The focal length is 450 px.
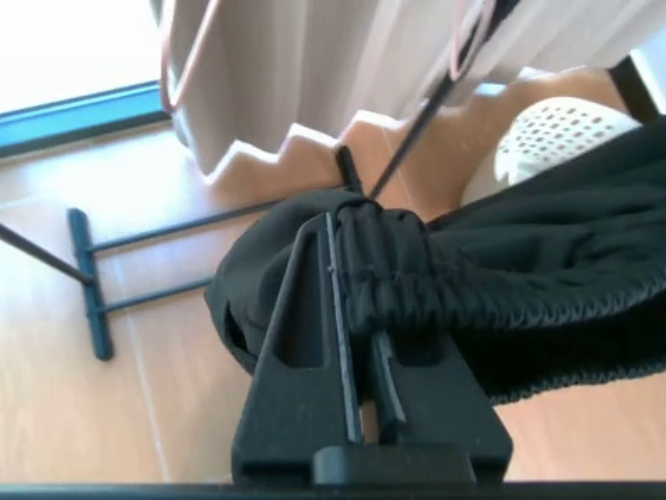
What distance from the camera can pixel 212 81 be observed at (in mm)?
915

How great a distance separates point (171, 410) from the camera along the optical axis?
1107 mm

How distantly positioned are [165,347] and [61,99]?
71.8cm

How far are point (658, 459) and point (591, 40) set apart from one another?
1166 millimetres

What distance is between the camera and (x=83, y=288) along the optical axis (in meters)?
1.129

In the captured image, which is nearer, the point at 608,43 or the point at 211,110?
the point at 211,110

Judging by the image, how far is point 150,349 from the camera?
1135mm

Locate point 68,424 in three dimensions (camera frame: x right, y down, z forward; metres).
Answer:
(-0.641, 0.423, 1.063)

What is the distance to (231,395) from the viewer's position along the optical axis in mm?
1138

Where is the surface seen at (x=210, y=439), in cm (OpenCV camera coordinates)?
(-30.3, 46.8, 110.4)

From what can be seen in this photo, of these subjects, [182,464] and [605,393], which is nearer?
[182,464]

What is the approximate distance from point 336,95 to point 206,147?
0.348 metres

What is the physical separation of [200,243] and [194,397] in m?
0.400

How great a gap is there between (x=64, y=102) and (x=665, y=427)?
73.20 inches

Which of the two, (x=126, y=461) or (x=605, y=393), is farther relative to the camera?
(x=605, y=393)

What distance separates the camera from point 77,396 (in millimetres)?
1081

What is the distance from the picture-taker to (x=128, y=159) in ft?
4.041

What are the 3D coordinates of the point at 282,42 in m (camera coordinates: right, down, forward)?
(-0.096, -0.395, 0.855)

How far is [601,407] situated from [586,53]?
3.349 feet

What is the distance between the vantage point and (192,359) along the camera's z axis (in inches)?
45.06

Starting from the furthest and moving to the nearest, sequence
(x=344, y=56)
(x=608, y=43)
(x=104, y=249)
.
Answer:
(x=608, y=43) > (x=104, y=249) > (x=344, y=56)

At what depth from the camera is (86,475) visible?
1037 millimetres

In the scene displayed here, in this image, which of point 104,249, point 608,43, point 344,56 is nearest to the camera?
point 344,56
